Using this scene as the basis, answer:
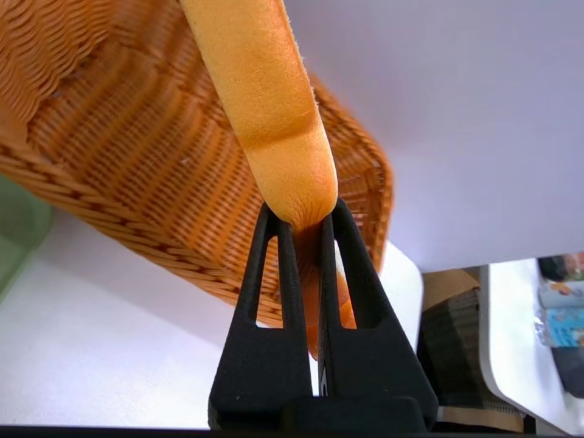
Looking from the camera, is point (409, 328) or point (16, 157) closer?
point (16, 157)

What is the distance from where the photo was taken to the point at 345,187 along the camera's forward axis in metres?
0.367

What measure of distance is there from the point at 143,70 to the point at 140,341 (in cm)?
20.6

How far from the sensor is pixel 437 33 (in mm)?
273

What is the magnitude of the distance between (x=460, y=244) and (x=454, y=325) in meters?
1.087

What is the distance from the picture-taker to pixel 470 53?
10.98 inches

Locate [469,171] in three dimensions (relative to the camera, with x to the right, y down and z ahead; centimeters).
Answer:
(16.0, -4.3, 36.8)

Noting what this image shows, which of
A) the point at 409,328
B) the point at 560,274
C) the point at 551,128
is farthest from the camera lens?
the point at 560,274

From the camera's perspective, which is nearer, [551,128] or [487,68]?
[487,68]

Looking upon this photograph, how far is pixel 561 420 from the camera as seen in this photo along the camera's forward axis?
0.702 meters

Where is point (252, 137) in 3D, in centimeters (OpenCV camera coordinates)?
(-1.0, -2.0, 9.9)

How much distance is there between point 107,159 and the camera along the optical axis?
0.269 meters

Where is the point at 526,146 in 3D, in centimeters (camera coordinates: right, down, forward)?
(18.9, -5.8, 33.2)

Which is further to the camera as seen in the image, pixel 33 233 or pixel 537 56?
pixel 537 56

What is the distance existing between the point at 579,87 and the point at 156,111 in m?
0.303

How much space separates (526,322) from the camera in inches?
27.69

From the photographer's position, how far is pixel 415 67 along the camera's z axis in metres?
0.297

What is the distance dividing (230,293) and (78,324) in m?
0.105

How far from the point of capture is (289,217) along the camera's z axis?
10.8cm

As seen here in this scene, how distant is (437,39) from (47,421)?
34.5 cm

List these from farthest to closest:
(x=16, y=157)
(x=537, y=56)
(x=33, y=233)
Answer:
(x=537, y=56), (x=33, y=233), (x=16, y=157)

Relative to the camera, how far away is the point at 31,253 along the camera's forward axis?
0.231 meters

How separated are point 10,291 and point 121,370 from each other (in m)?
0.084
